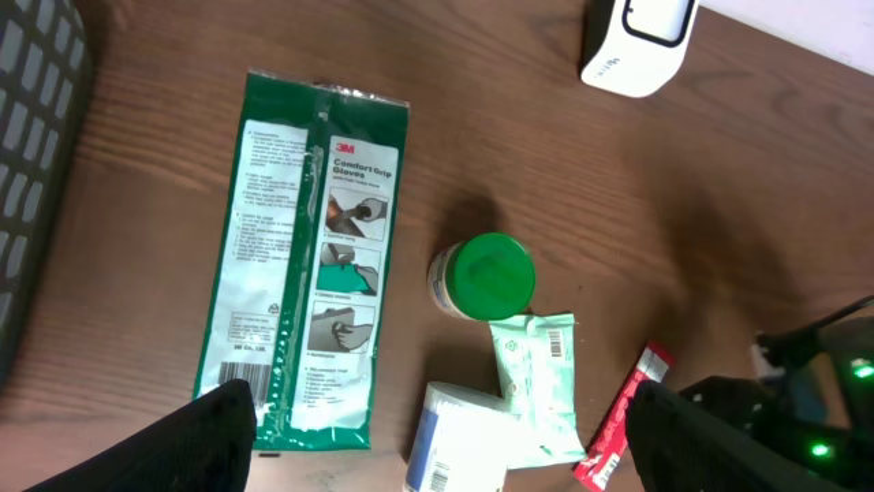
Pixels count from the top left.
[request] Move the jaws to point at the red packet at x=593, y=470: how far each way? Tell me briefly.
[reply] Approximately 14.6 cm to the right and 30.3 cm down.
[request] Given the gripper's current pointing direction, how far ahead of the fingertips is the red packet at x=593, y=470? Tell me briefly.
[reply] About 21.2 cm.
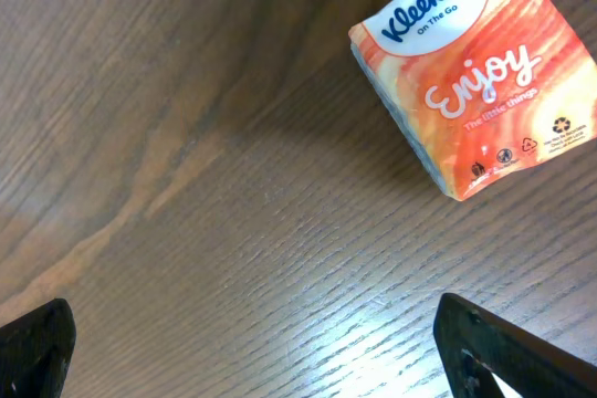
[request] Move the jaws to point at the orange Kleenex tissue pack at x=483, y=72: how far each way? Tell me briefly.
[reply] Approximately 7.3 cm to the right and 6.1 cm up.
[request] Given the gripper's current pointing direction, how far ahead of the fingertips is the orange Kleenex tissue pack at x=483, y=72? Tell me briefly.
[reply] About 4.5 cm.
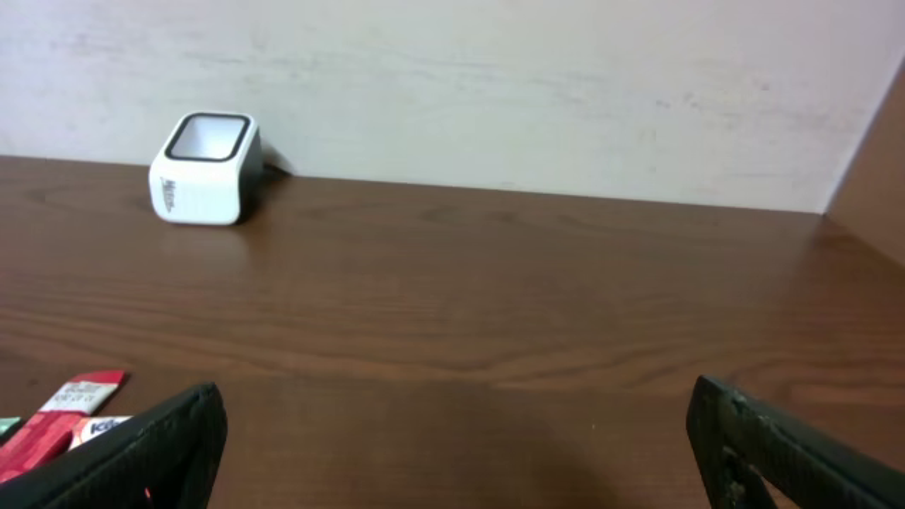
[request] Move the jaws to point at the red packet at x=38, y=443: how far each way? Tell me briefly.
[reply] Approximately 22.3 cm to the left and 12.5 cm down.
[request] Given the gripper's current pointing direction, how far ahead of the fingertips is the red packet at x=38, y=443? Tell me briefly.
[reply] About 10.8 cm.
